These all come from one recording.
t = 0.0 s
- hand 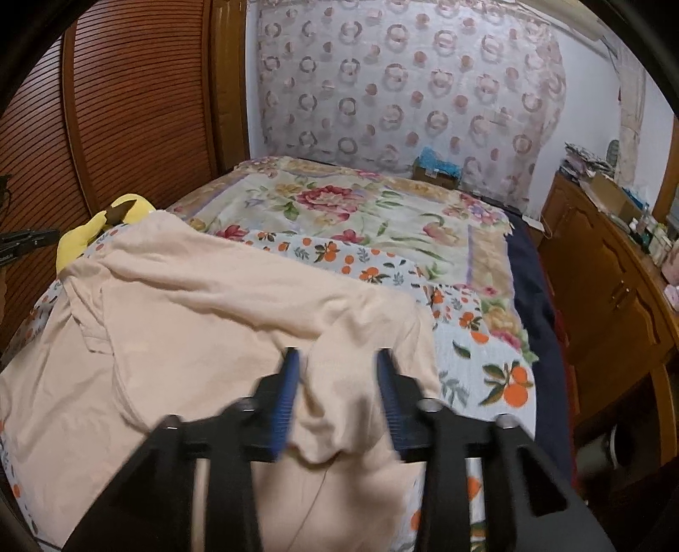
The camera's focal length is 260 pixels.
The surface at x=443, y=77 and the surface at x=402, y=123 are 47.2cm apart.
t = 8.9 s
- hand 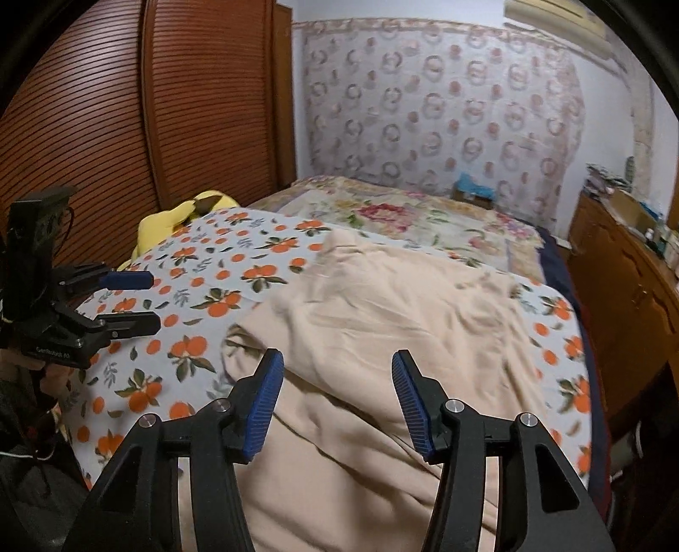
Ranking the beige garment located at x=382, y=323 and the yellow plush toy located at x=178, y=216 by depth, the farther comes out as the yellow plush toy.
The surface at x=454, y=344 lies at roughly 20.6cm from the camera.
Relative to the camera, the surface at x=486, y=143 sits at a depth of 145.9cm.
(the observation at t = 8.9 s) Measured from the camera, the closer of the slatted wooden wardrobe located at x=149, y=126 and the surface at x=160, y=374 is the surface at x=160, y=374.
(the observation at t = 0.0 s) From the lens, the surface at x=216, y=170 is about 112.6cm away.
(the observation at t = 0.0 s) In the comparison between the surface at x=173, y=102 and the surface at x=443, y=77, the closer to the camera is the surface at x=173, y=102.
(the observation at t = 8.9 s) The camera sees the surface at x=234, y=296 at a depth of 27.7cm.
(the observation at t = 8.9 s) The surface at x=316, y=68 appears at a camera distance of 159.2cm.
